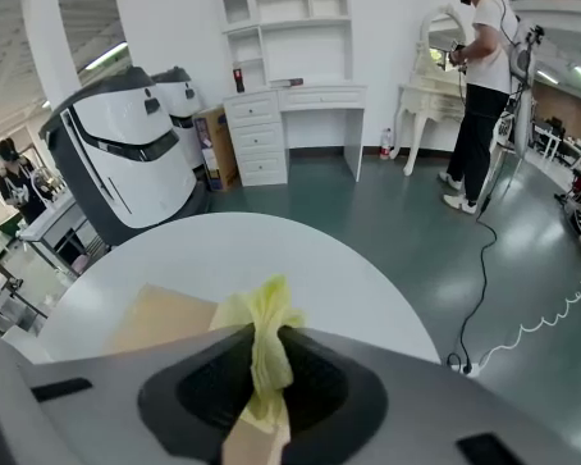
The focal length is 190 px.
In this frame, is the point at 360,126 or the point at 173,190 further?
the point at 360,126

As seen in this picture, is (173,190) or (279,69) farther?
(279,69)

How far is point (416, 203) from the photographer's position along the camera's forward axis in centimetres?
135.4

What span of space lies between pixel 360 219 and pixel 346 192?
1.057ft

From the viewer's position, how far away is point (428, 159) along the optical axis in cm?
190.2

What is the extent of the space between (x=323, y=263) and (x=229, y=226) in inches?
5.70

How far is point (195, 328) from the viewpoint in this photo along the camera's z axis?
0.397ft

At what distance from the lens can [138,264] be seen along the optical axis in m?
0.229

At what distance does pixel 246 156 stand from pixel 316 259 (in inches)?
55.60

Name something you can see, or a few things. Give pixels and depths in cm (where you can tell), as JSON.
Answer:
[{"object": "person", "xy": [488, 53]}, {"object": "book", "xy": [150, 322], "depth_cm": 12.4}, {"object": "cloth", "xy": [265, 309], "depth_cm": 9.7}]

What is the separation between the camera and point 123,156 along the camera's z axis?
710 mm

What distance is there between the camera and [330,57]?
133.4cm

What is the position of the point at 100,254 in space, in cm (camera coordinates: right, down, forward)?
(-159.7, 19.4, 118.9)

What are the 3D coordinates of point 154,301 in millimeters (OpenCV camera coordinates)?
(-116, 60, 137)

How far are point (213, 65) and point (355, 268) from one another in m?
2.035

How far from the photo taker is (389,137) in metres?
1.802

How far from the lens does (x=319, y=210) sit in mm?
1340
